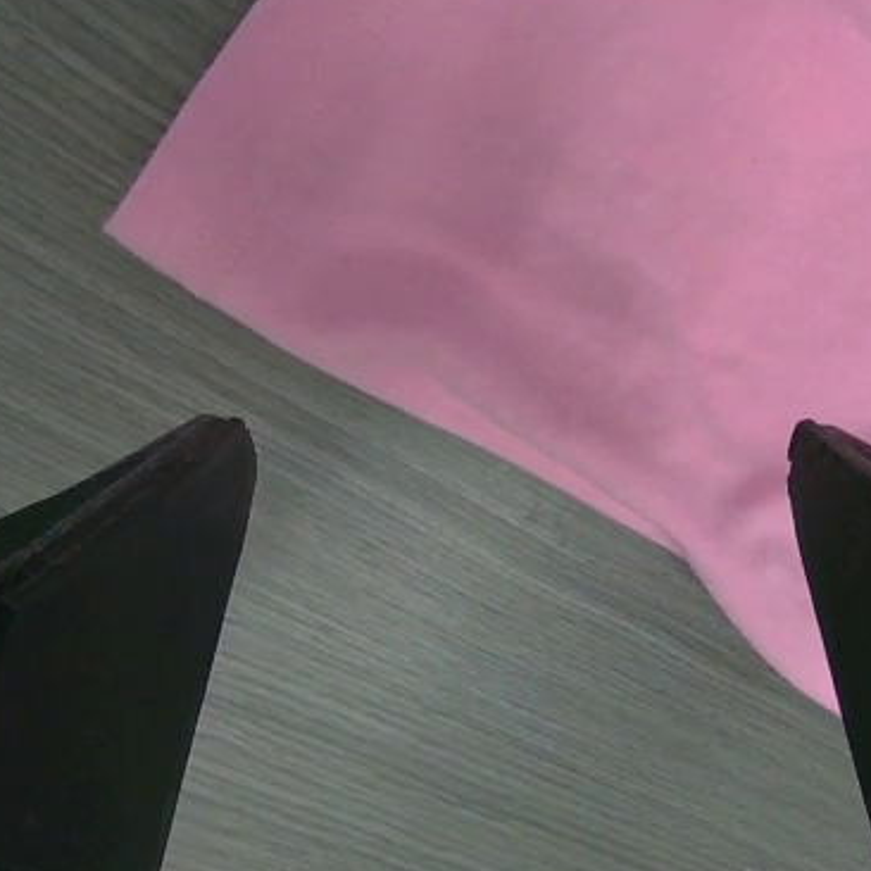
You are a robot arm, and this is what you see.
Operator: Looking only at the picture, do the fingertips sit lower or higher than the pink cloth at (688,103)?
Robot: lower
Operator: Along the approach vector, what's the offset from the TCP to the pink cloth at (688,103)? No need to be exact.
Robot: approximately 4 in
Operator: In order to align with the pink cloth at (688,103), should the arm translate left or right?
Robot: right
